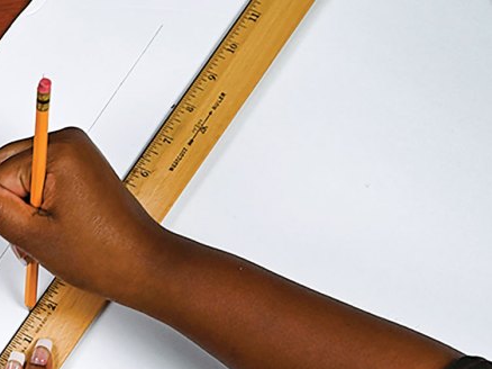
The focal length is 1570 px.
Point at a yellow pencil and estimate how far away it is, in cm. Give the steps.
Position in the image: (38, 179)
Edge pixels: (29, 307), (45, 78)
Apparent size = √((45 - 29)² + (307 - 78)²) = 230 px
Real size ≈ 14.2 cm
Depth = focal length · real size / apparent size = 1570 · 14.2 / 230 = 96.9 cm
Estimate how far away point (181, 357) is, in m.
1.10
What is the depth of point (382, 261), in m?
1.11
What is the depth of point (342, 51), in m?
1.14
